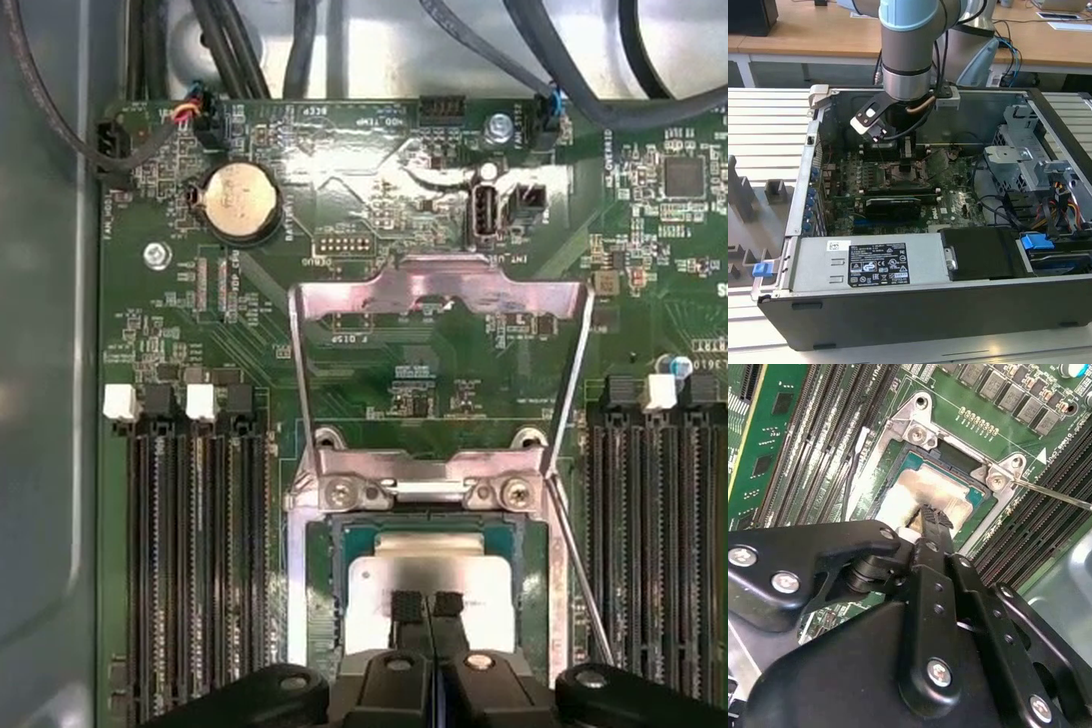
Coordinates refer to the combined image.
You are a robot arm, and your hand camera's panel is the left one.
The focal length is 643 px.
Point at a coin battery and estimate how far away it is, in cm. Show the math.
Pixel: (238, 199)
Edges: (210, 171), (272, 233)
Span in the image = sqrt((272 - 210)^2 + (233 - 171)^2) = 88 px
True span ≈ 2.3 cm
Depth = focal length * true span / span in the image = 643 * 2.3 / 88 = 16.8 cm
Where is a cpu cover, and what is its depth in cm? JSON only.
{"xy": [441, 285], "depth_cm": 12.5}
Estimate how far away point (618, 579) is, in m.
0.172
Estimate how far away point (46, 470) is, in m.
0.154
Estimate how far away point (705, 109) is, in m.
0.171
